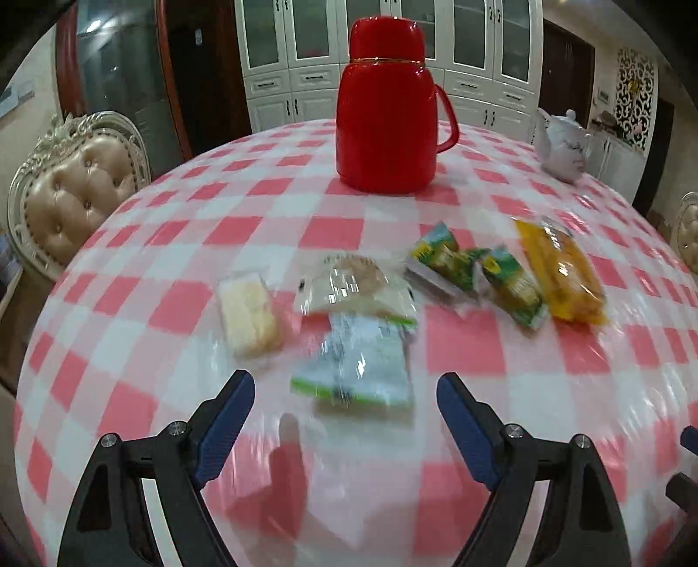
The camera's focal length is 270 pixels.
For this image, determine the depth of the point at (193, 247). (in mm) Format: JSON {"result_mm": 251}
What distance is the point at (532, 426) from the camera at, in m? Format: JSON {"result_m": 0.119}
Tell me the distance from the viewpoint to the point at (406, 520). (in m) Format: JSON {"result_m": 0.096}
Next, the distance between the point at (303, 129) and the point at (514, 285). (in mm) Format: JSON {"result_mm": 646}
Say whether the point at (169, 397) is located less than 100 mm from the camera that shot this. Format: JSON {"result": false}
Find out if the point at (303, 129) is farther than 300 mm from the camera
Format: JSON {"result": true}
